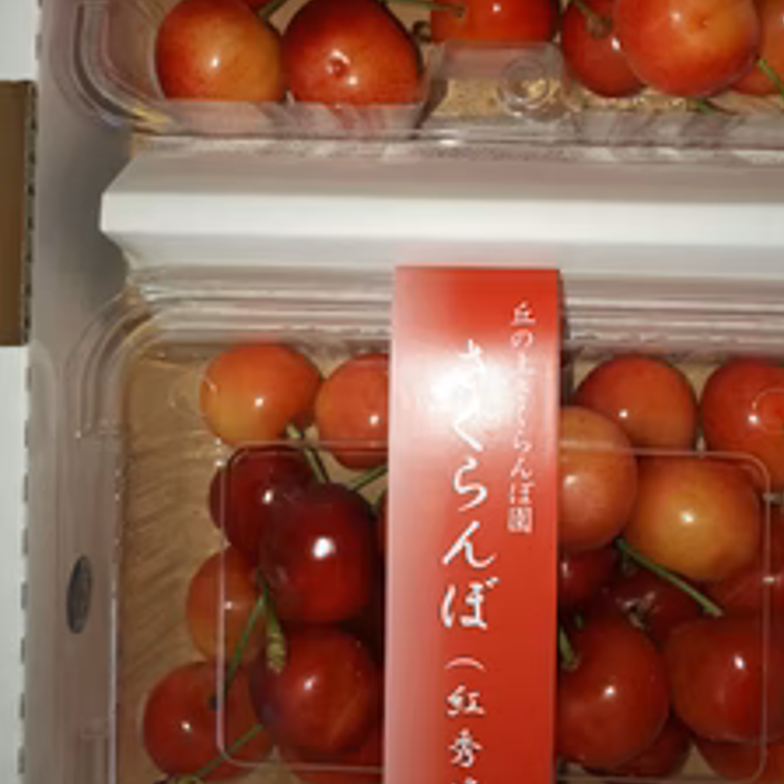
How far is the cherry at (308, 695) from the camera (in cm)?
20.8
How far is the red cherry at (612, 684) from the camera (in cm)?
20.8
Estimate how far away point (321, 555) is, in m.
0.20
